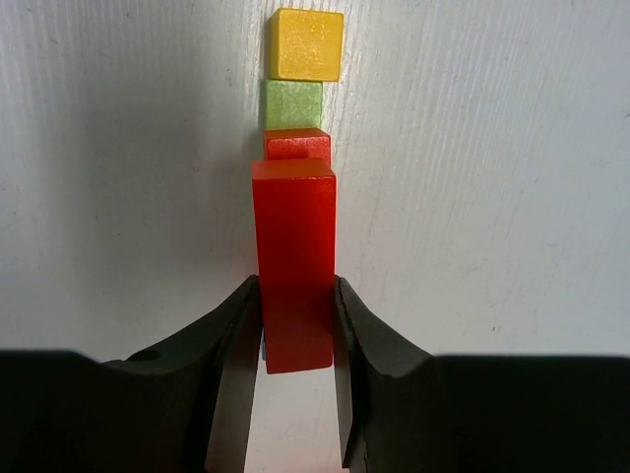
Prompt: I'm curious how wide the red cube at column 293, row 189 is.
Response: 25 mm

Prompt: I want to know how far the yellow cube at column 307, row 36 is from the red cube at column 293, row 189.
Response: 68 mm

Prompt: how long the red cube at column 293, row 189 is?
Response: 77 mm

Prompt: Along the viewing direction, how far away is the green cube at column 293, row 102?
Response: 163 mm

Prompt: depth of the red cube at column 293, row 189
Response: 116 mm

